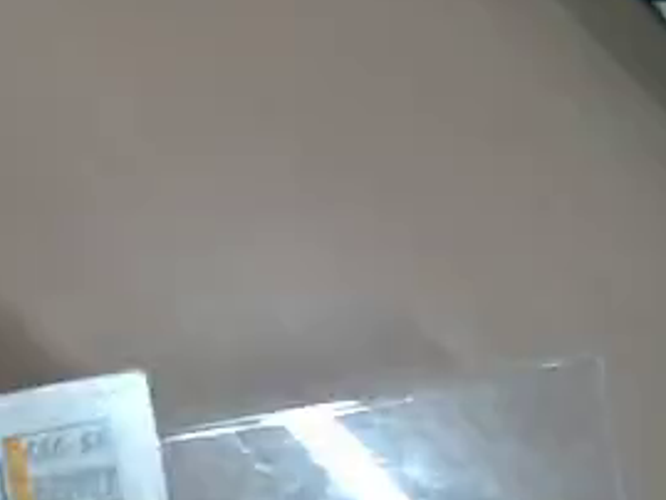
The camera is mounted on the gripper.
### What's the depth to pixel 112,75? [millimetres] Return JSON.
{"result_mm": 481}

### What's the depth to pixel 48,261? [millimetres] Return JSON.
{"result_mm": 465}

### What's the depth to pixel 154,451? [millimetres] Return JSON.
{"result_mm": 171}

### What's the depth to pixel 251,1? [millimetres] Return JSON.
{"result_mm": 501}

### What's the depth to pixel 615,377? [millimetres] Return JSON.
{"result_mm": 523}

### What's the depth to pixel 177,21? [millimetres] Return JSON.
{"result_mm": 491}

